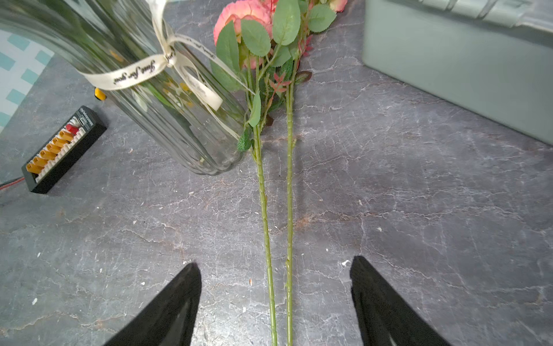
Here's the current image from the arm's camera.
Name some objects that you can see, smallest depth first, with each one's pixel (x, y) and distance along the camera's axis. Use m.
clear glass vase: [95, 36]; 0.111 m
white ribbon: [135, 73]; 0.130 m
black connector board: [58, 154]; 0.329 m

